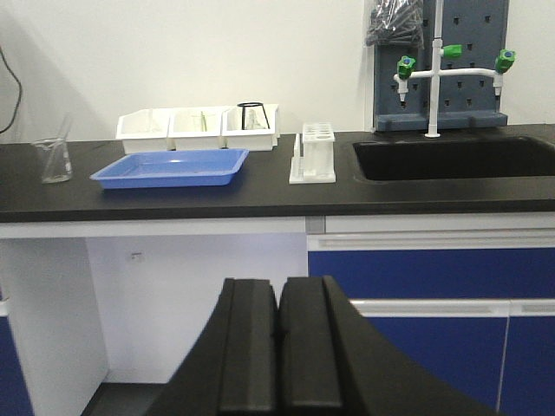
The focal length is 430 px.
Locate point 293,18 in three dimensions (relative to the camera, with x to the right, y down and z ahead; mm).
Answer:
(54, -574, 1382)

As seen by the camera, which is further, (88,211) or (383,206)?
(88,211)

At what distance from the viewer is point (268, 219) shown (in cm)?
82.0

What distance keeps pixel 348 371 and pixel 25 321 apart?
3.727 ft

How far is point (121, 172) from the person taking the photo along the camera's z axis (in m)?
1.064

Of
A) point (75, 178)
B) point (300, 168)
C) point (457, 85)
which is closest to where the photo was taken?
point (300, 168)

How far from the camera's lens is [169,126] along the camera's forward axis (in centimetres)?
125.7

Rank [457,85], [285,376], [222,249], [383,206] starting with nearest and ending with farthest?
[285,376] < [383,206] < [222,249] < [457,85]

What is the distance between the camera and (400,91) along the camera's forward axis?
1.130m

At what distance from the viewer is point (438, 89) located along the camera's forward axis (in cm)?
125.5

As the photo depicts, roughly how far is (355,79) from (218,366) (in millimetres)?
1430

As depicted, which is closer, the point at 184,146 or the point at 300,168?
the point at 300,168

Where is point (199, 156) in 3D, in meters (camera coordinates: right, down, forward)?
(-0.207, -0.108, 1.144)

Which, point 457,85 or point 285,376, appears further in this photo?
point 457,85

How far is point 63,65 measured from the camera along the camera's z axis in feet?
4.932

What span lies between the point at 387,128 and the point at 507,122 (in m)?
0.428

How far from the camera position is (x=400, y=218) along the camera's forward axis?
799 millimetres

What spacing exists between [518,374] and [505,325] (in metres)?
0.121

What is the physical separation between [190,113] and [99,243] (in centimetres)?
49.7

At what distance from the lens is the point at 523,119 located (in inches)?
56.10

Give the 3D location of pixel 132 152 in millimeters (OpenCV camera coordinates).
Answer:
(-435, -135, 1297)

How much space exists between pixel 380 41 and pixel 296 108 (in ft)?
1.130

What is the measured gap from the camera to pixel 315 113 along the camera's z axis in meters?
1.468
